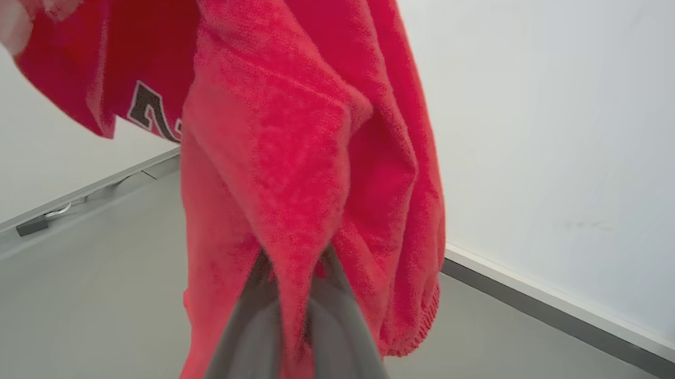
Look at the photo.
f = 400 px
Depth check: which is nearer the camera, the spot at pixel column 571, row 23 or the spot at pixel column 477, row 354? the spot at pixel column 571, row 23
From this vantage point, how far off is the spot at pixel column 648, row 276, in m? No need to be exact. approximately 0.53 m
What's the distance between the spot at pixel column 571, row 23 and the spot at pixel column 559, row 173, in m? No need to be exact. approximately 0.19 m
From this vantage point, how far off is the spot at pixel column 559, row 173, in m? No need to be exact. approximately 0.55 m
